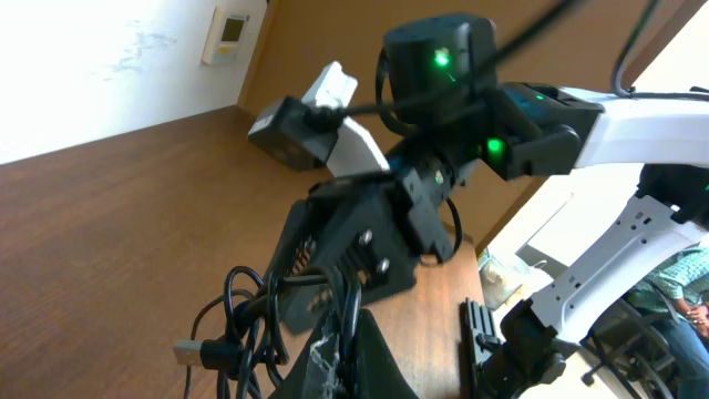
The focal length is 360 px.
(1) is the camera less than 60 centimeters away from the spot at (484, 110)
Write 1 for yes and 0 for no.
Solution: 1
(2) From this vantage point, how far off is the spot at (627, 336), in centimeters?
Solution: 240.0 centimeters
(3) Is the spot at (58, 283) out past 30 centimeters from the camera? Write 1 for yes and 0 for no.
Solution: 1
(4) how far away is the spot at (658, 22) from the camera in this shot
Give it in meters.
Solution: 0.710 meters
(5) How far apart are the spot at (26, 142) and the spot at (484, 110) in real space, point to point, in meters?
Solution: 0.611 meters
